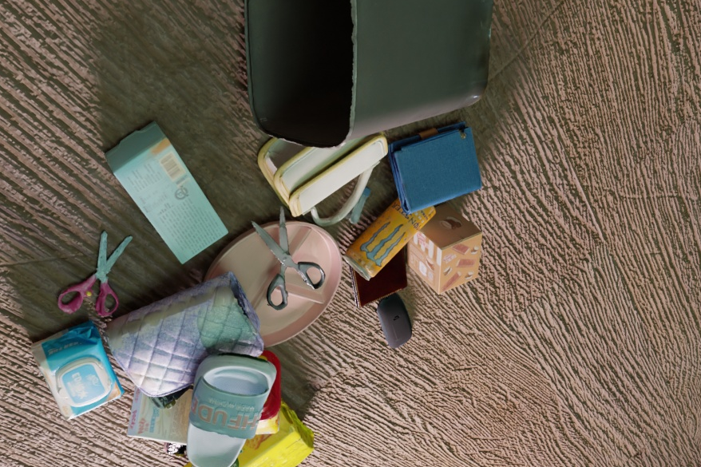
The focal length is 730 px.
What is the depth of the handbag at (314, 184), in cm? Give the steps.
Opposite edges: (257, 153), (387, 153)
Real size ≈ 17.6 cm
Size in pixels = 387 − 257 = 130 px
Depth = focal length × real size ÷ size in pixels = 730 × 17.6 ÷ 130 = 98.8 cm
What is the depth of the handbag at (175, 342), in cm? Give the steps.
Opposite edges: (119, 366), (255, 310)
Real size ≈ 20.2 cm
Size in pixels = √((255 − 119)² + (366 − 310)²) = 147 px
Depth = focal length × real size ÷ size in pixels = 730 × 20.2 ÷ 147 = 100.3 cm
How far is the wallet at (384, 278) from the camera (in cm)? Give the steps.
Opposite edges: (404, 246), (358, 306)
Real size ≈ 12.2 cm
Size in pixels = √((404 − 358)² + (306 − 246)²) = 76 px
Depth = focal length × real size ÷ size in pixels = 730 × 12.2 ÷ 76 = 117.2 cm
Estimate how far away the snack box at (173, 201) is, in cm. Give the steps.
Opposite edges: (127, 135), (204, 249)
Real size ≈ 17.0 cm
Size in pixels = √((204 − 127)² + (249 − 135)²) = 138 px
Depth = focal length × real size ÷ size in pixels = 730 × 17.0 ÷ 138 = 89.9 cm
